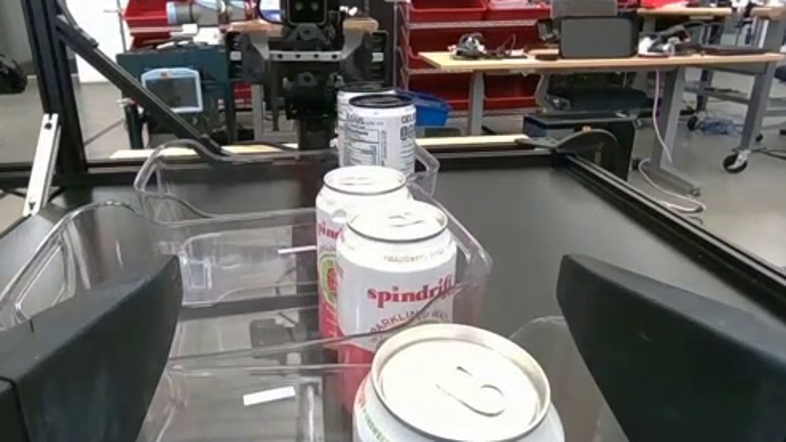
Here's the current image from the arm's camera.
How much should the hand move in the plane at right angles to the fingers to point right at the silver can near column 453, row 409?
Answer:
2.9 centimeters right, 6.3 centimeters down
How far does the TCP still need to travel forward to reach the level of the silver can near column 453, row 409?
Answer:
roughly 2.6 centimeters
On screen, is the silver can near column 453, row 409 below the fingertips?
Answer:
yes
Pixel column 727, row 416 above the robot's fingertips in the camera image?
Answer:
no
